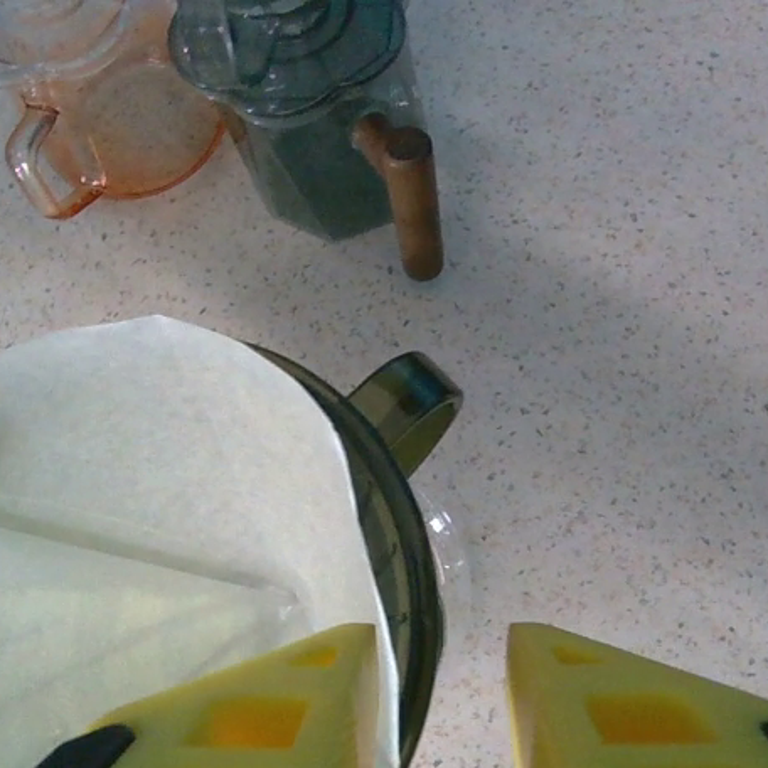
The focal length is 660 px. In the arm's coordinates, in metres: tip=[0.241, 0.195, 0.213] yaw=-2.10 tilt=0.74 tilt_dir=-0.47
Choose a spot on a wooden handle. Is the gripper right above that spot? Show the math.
Wooden handle: at (401, 152)
Going straight down, the gripper lands at: (468, 616)
Error right in the image ≈ -0.018 m
Error up in the image ≈ 0.163 m
Image right, in the arm's axes = (cos(yaw), sin(yaw)) = (cos(-2.10), sin(-2.10)) = (-0.505, -0.863)
Image up, in the arm's axes = (-sin(yaw), cos(yaw)) = (0.863, -0.505)
Move = error right * image right + error up * image up = -0.018 * (-0.505, -0.863) + 0.163 * (0.863, -0.505) = (0.150, -0.067) m
Goal = tip + move = (0.241, 0.195) + (0.150, -0.067) = (0.391, 0.128) m
Length of the move = sqrt(0.150^2 + (-0.067)^2) = 0.164 m
Lined up (within 0.02 m)? 0.164 >= 0.02, so no
